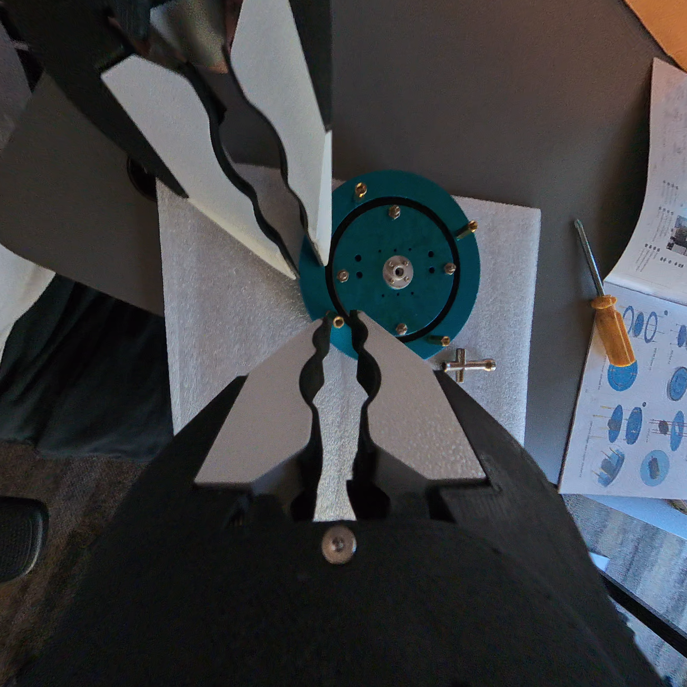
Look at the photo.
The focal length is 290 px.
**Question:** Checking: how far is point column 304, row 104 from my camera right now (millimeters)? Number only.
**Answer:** 110

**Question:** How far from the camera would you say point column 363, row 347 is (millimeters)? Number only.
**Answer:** 107

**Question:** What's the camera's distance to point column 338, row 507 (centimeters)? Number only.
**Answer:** 21.7

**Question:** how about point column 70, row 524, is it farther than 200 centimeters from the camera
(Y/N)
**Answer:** N

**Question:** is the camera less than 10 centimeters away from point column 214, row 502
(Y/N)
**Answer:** Y

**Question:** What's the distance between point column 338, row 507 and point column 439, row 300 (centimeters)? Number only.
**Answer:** 16.8

